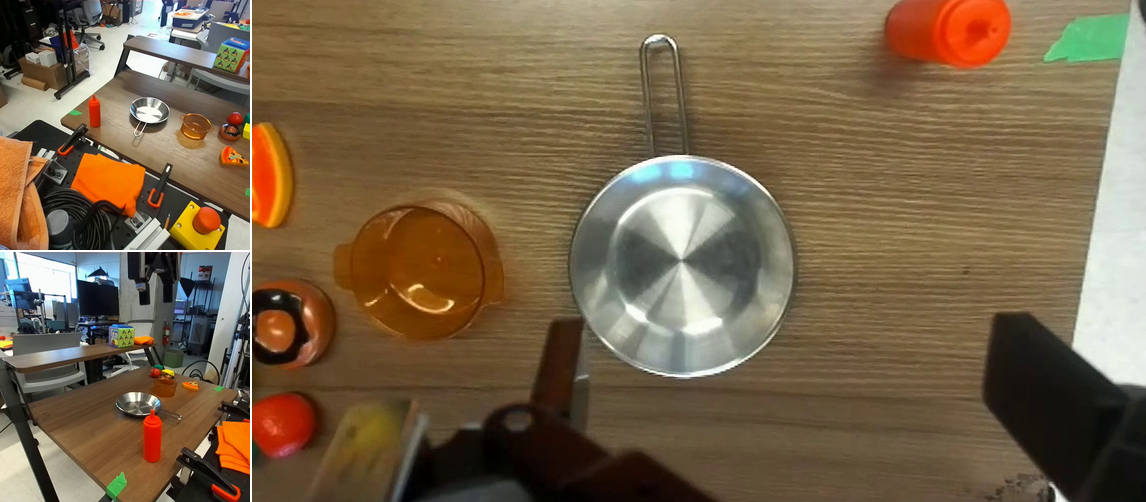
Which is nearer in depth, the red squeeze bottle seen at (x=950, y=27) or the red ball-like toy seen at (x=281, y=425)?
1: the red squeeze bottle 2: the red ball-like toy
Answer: 1
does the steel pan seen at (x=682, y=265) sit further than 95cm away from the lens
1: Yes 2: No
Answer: 2
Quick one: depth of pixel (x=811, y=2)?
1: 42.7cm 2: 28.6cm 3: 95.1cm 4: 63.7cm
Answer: 1
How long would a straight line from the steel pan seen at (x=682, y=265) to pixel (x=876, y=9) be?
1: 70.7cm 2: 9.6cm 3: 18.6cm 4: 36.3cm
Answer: 3
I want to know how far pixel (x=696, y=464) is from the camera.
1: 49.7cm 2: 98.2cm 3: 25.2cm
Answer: 1
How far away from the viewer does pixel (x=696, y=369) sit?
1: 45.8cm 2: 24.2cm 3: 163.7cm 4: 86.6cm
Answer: 1
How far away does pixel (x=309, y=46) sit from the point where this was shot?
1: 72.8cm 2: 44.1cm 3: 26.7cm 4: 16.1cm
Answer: 2
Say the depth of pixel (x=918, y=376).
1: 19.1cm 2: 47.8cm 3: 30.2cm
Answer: 2
